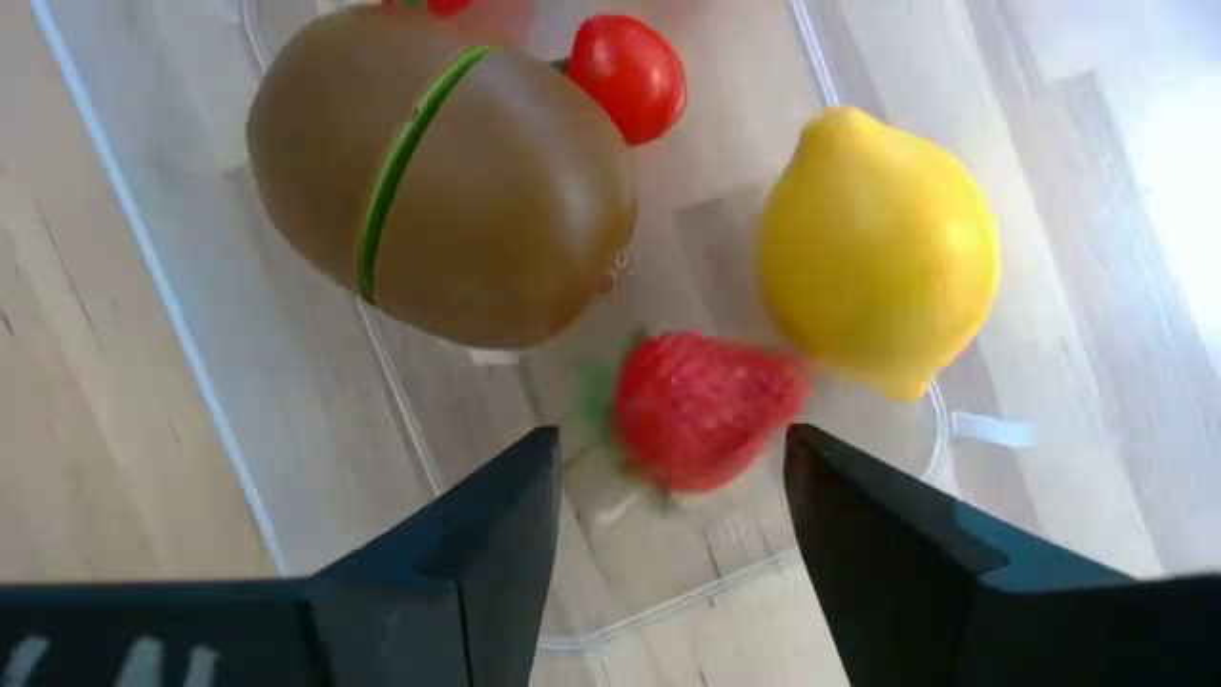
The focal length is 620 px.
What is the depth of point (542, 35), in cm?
14.5
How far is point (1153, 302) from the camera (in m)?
0.17
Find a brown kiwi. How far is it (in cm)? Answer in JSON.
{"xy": [443, 172], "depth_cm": 9.3}
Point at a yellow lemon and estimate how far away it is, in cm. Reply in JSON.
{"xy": [878, 249], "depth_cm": 10.6}
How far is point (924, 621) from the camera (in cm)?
6.6
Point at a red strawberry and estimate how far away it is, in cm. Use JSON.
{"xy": [703, 407], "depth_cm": 12.6}
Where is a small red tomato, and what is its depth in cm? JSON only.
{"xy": [628, 77], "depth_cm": 11.9}
